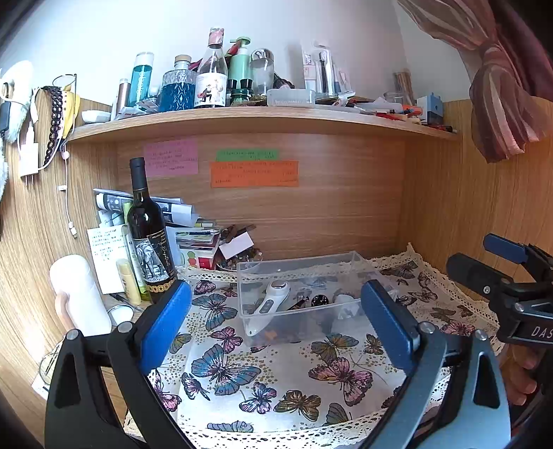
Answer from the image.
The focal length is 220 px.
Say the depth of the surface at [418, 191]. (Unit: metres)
I'd say 0.479 metres.

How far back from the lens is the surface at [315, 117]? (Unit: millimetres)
About 270 millimetres.

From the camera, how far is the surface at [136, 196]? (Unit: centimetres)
That's 30.9 centimetres.

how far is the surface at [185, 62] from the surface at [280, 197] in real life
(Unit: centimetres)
36.8 centimetres or so.

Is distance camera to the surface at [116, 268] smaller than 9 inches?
No

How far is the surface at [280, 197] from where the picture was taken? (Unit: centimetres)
Looks like 52.3 centimetres.

